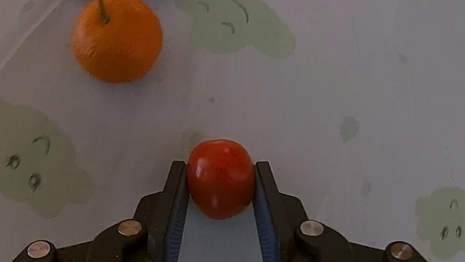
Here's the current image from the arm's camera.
What does the small red tomato at column 221, row 180 measure across? Use centimeters. About 2.5 cm
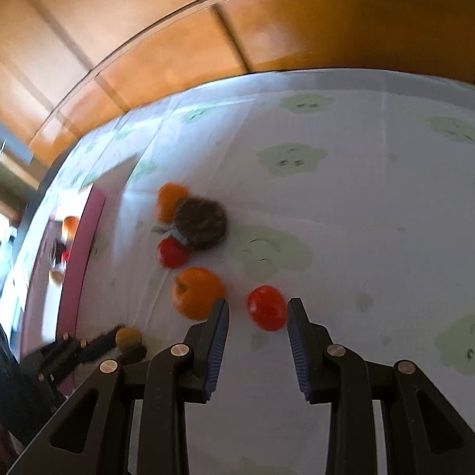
What does the red fruit at column 265, row 302 measure across? Use centimeters. About 2.5 cm
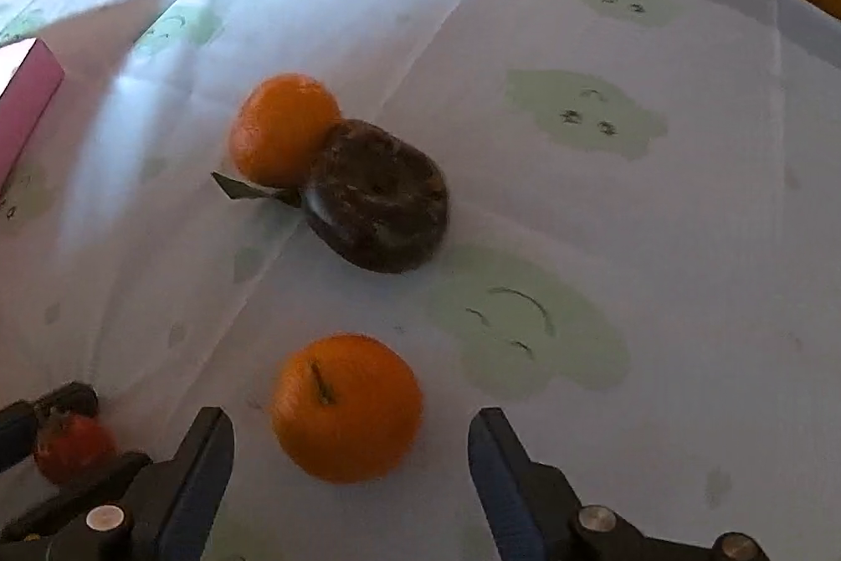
What does the dark fruit at column 376, row 199 measure across? Use centimeters. About 4.4 cm
